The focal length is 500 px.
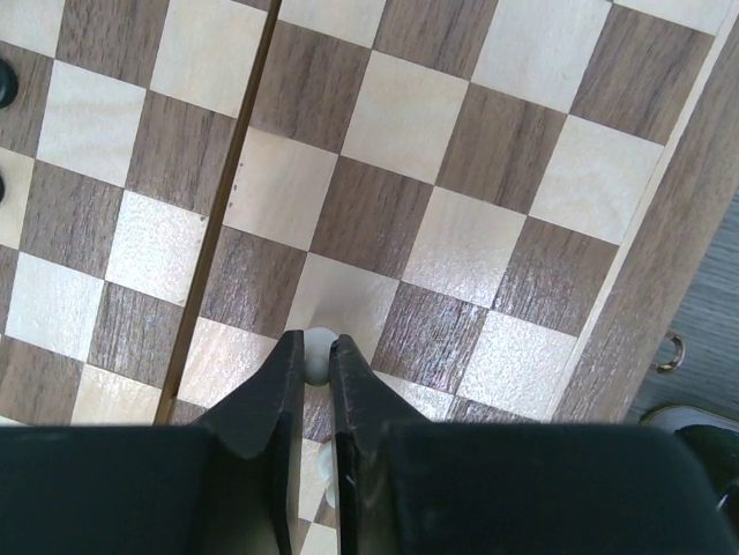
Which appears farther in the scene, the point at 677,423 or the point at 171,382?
the point at 677,423

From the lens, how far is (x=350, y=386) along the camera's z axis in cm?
9.8

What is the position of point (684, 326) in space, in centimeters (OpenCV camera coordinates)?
(11.4, 1.8, 19.0)

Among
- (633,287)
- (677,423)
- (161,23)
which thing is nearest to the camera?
(161,23)

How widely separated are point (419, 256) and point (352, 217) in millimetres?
24

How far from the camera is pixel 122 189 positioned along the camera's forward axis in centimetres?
14.9

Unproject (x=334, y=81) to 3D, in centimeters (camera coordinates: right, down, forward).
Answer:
(-1.0, -5.7, 14.5)

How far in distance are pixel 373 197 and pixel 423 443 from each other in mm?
123

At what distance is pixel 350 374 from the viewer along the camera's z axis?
106 millimetres

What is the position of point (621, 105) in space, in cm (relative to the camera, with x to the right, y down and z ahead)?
(7.2, -4.9, 15.0)

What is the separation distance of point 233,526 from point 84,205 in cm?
13.6

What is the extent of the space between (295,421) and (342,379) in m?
0.020

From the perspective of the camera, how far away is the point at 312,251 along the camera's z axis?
154mm

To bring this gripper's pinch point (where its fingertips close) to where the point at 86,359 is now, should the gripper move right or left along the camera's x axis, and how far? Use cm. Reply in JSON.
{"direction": "left", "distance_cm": 7.9}

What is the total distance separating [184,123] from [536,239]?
0.367ft

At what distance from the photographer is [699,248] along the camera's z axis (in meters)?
0.159

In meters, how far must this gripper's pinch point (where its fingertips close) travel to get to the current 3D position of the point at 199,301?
0.041

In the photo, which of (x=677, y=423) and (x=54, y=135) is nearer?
(x=54, y=135)

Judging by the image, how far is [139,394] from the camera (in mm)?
163

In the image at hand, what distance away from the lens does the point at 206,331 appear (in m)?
0.158

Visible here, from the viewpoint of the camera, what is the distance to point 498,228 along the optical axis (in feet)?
0.509

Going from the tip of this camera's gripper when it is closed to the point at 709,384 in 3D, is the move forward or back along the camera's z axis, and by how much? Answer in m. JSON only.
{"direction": "forward", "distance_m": 0.047}

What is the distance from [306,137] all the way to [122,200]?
0.199ft

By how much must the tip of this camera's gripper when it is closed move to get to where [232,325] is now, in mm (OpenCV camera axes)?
(-28, -4, 10)

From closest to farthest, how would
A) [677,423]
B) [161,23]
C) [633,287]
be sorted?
[161,23] < [633,287] < [677,423]

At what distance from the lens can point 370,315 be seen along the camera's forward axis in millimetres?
159
